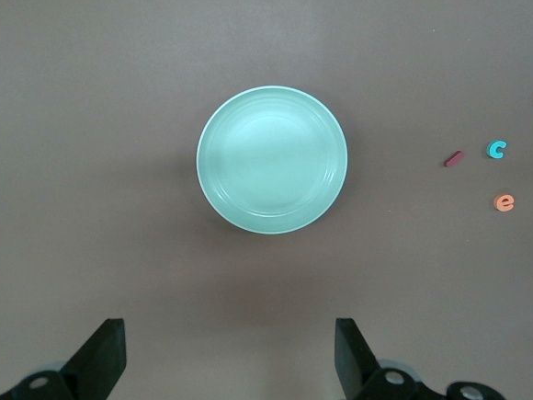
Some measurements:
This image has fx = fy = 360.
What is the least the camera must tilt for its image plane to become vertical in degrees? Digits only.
72
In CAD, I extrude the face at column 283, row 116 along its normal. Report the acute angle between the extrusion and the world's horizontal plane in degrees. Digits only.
85
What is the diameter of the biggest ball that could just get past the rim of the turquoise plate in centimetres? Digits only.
19
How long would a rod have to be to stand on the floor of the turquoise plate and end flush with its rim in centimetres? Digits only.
2
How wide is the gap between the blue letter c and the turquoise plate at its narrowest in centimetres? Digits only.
20
